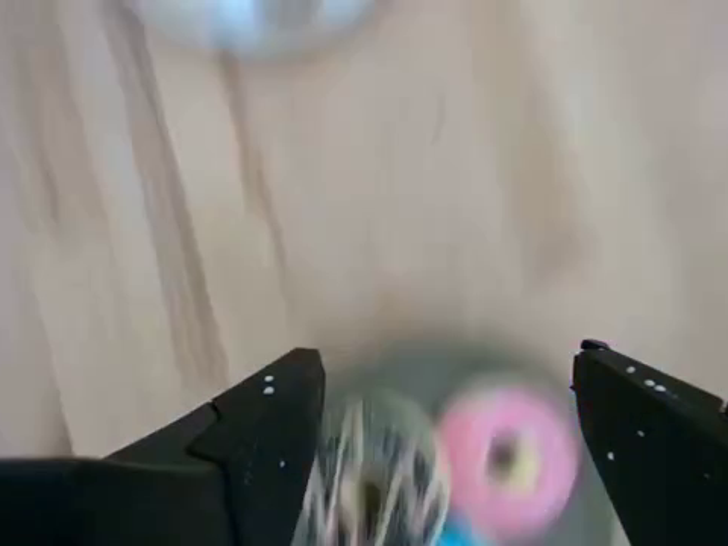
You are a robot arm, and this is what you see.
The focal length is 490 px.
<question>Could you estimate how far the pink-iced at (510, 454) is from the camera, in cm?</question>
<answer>About 28.2 cm from the camera.</answer>
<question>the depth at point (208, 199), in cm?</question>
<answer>Looks like 28.2 cm.</answer>
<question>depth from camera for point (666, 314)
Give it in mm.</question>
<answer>Roughly 291 mm from the viewpoint.</answer>
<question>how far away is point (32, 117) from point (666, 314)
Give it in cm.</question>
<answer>38.5 cm or so.</answer>
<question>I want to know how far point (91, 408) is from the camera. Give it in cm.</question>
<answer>Depth: 27.8 cm.</answer>
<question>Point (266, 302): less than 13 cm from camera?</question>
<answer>no</answer>
